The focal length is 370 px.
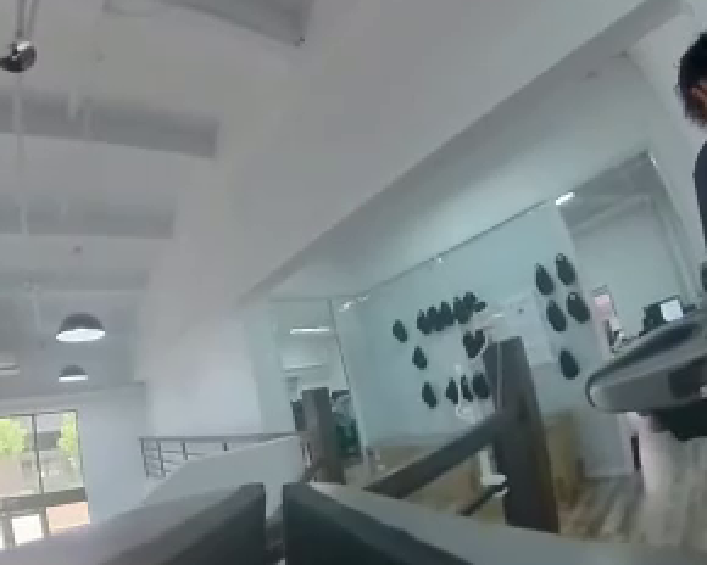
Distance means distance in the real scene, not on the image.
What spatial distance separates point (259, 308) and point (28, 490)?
5.631 meters

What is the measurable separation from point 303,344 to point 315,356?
22.3cm

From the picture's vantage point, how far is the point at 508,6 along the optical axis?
135.5 cm

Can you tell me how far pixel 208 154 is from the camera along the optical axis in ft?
10.270

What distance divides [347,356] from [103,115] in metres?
3.402

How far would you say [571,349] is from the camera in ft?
9.395

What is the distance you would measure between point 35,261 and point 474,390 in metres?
5.244

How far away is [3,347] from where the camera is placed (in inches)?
159.39

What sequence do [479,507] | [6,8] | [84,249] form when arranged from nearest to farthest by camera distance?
[479,507] → [6,8] → [84,249]

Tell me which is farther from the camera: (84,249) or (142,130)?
(84,249)

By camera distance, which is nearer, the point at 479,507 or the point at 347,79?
the point at 479,507

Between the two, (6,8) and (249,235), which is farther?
(249,235)

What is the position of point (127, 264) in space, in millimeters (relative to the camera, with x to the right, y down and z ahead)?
(-3090, -294, 4454)

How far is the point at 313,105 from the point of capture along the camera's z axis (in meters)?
2.229

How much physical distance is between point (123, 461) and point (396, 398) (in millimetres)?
4952

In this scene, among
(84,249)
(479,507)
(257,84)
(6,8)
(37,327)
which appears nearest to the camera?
(479,507)

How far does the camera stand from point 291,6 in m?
2.134

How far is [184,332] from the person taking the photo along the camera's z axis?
3.959 metres

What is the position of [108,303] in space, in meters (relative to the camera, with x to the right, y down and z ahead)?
(-3.806, 0.292, 4.909)

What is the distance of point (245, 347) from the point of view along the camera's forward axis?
330.1cm

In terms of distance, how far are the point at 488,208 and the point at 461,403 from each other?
5.940ft

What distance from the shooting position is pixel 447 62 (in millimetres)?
1582

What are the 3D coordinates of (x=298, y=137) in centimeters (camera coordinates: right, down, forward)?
(-33.3, -95.8, 232.7)
